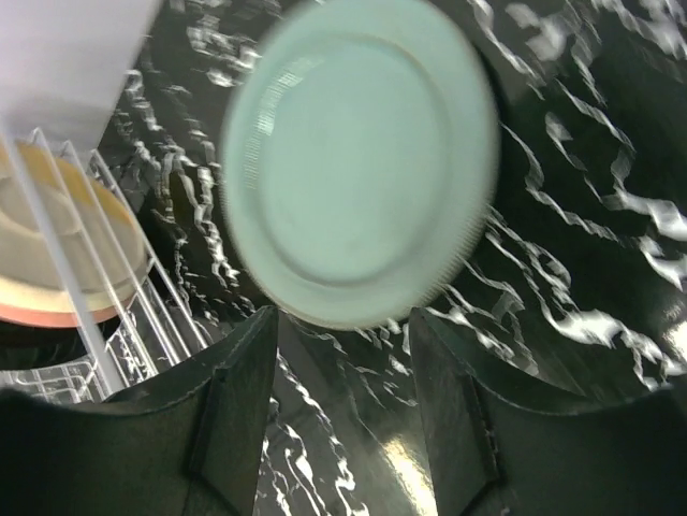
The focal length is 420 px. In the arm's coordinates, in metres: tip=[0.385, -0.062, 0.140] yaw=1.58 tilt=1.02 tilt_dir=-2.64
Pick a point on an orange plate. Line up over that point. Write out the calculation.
Orange plate: at (30, 263)
Where the gripper would land: (474, 290)
Error right in the picture: about -0.288 m
Error up in the picture: about 0.016 m
Picture right, in the arm's axes = (cos(yaw), sin(yaw)) = (cos(1.58), sin(1.58)) = (-0.009, 1.000)
Picture up, in the arm's axes = (-sin(yaw), cos(yaw)) = (-1.000, -0.009)
Move = error right * picture right + error up * picture up = -0.288 * (-0.009, 1.000) + 0.016 * (-1.000, -0.009) = (-0.013, -0.288) m
Target = tip + move = (0.385, -0.062) + (-0.013, -0.288) = (0.372, -0.350) m
Length of the move = sqrt((-0.013)^2 + (-0.288)^2) = 0.288 m
Lined up before the move (within 0.02 m)? 0.288 >= 0.02, so no
